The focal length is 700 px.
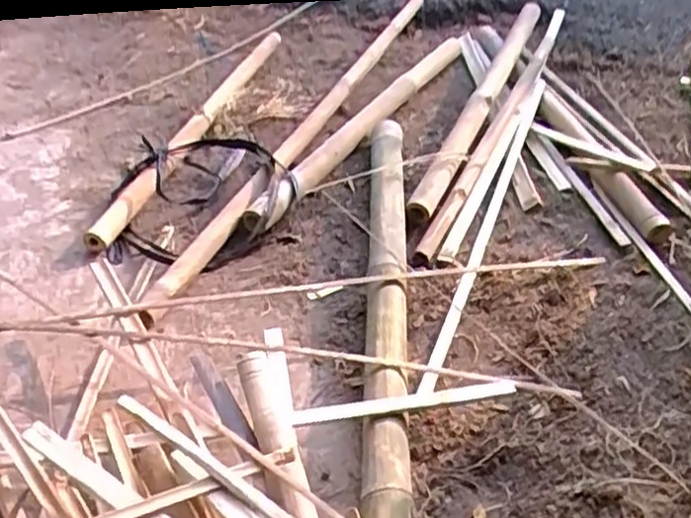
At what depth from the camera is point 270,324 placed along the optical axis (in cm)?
111.4

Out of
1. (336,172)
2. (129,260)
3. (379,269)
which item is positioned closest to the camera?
(379,269)

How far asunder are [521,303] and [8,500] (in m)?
0.794

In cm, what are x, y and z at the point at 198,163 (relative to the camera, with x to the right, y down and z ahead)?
(-31.6, -20.5, 150.7)

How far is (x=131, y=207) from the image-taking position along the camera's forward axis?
1.352 meters

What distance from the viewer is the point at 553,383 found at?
1017 millimetres

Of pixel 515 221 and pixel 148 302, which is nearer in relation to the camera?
pixel 148 302

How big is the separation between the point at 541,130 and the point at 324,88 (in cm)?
56.2

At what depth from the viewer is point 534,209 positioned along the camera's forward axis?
136.0 centimetres

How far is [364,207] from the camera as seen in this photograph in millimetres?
1390

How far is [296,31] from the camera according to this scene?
1.988 metres

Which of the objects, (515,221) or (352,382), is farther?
(515,221)

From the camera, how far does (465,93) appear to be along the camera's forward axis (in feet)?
6.020

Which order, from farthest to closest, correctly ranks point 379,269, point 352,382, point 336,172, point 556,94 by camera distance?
1. point 556,94
2. point 336,172
3. point 379,269
4. point 352,382

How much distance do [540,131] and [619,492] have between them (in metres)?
0.925

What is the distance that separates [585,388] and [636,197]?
51.0 centimetres

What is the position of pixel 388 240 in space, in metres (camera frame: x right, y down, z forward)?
(0.074, -0.031, 1.192)

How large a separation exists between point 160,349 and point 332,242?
1.362ft

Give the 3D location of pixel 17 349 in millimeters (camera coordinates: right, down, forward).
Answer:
(-492, 135, 1051)

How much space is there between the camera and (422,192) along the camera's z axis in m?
1.332

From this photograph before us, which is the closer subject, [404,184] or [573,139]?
[404,184]

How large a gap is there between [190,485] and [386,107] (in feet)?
3.671

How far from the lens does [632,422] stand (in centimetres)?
94.1
